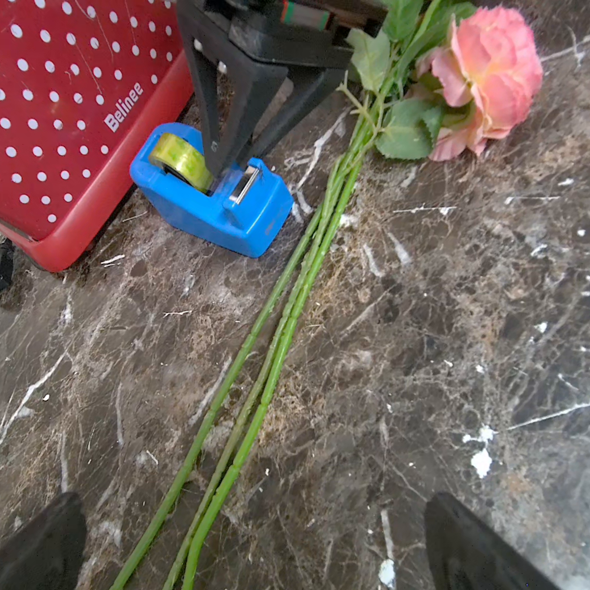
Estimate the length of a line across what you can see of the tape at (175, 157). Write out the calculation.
Physical span ~ 4.1 cm
Edge pixels: (156, 145), (212, 177)
Span in pixels = sqrt((212 - 156)**2 + (177 - 145)**2) = 64 px
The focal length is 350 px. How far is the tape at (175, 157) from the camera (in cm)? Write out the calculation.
Distance = focal length * physical span / span in pixels = 350 * 4.1 / 64 = 22.4 cm
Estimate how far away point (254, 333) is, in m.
0.22
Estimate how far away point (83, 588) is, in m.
0.21
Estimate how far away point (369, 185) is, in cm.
23.6
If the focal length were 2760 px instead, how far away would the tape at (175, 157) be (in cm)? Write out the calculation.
Distance = focal length * physical span / span in pixels = 2760 * 4.1 / 64 = 176.8 cm
